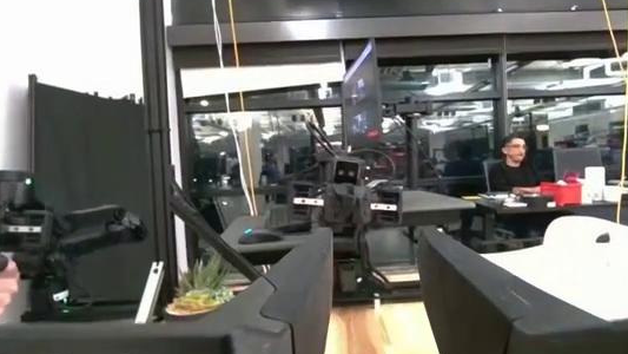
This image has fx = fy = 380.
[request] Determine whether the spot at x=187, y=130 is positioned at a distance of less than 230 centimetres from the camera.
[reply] nope
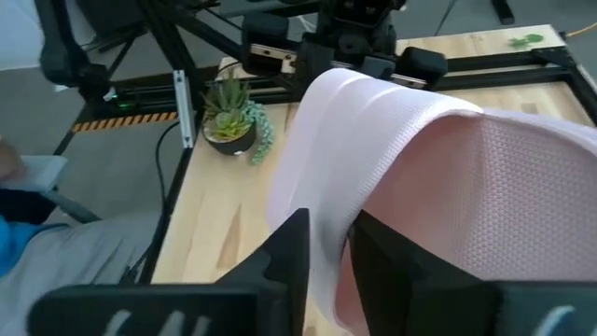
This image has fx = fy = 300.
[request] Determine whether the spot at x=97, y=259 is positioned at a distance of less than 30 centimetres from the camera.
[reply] nope
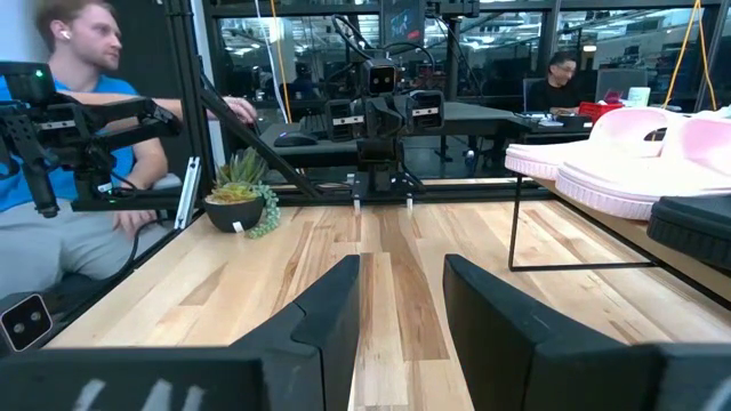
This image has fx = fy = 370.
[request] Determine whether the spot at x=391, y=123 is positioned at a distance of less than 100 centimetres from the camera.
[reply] yep
